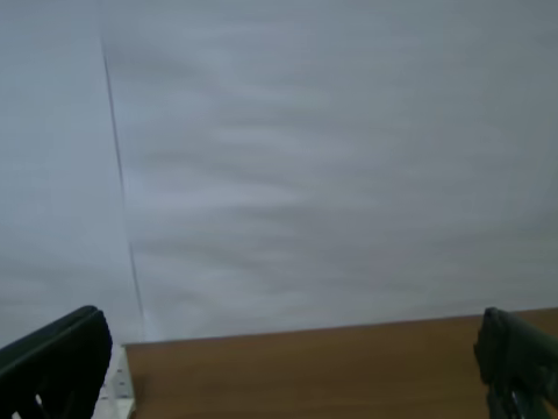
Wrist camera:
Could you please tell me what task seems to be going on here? No clear task visible
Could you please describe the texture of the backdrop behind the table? It has soft, mostly horizontal wrinkles across it.
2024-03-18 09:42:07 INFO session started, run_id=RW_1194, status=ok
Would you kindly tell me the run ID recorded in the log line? The run ID is RW_1194.
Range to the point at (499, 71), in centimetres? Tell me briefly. 52.3 centimetres or so.
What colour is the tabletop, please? Brown
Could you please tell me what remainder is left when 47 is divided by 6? The remainder is 5.
